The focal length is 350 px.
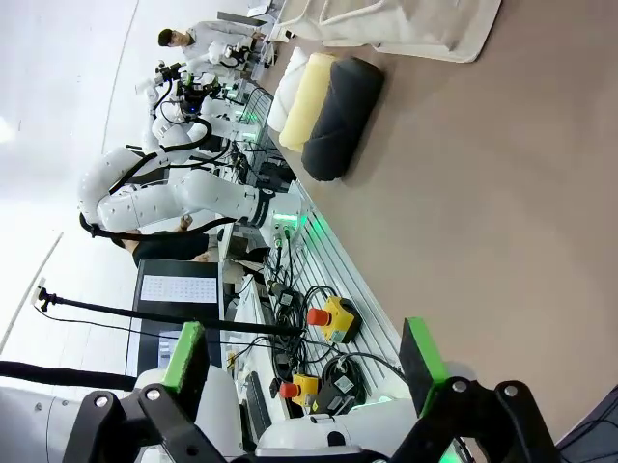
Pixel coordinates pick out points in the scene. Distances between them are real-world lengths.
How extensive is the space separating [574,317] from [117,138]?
4.732 metres

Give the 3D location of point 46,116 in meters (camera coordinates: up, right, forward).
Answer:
(1.548, -3.339, 3.359)

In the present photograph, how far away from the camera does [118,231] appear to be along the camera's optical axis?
0.927 m

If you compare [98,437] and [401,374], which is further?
[401,374]

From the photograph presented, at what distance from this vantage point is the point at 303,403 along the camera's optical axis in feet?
2.572

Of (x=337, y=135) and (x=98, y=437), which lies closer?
(x=98, y=437)

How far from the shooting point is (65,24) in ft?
9.781

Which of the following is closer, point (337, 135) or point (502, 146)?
point (502, 146)

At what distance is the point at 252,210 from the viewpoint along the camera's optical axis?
1.078 m

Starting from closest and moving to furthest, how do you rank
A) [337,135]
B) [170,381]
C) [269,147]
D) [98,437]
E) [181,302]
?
1. [98,437]
2. [170,381]
3. [337,135]
4. [181,302]
5. [269,147]

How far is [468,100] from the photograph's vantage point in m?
0.346

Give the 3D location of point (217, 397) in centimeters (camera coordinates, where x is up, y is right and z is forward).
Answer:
(-19.9, -11.5, 39.5)

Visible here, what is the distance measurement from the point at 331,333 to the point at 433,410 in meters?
0.661

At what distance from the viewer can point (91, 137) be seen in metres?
3.736

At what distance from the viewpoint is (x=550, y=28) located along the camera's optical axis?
0.238 metres

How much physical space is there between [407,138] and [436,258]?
0.579 feet

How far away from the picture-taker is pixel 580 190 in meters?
0.216

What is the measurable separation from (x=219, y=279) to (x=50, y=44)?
4153mm

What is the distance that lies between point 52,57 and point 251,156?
344.4cm

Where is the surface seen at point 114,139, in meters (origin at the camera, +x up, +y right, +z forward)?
(1.260, -2.493, 3.872)

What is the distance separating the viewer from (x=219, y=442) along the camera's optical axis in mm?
353

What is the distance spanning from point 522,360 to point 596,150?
18.1 cm

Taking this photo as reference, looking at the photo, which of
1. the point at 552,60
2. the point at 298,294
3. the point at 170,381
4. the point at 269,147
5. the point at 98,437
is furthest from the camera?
the point at 269,147
